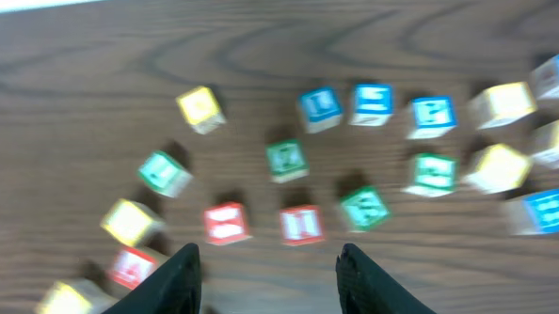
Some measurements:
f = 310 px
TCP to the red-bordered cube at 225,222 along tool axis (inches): 5.4
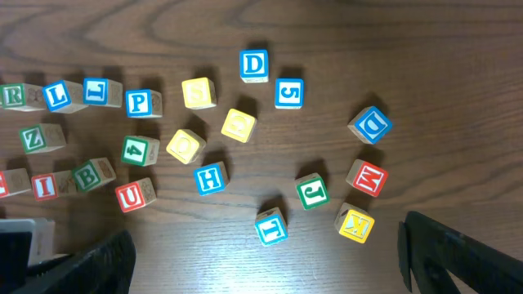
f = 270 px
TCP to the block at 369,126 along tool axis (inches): 7.7
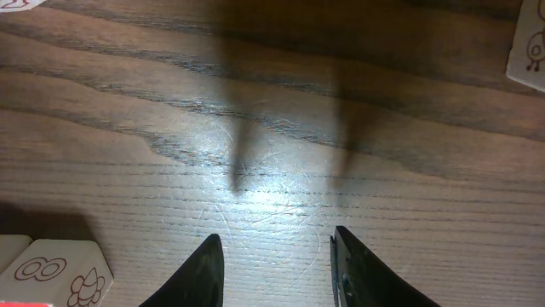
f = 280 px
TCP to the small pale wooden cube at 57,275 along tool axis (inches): 0.4
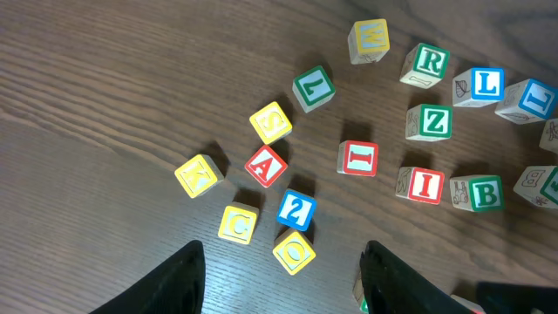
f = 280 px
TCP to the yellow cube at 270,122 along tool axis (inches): 6.9
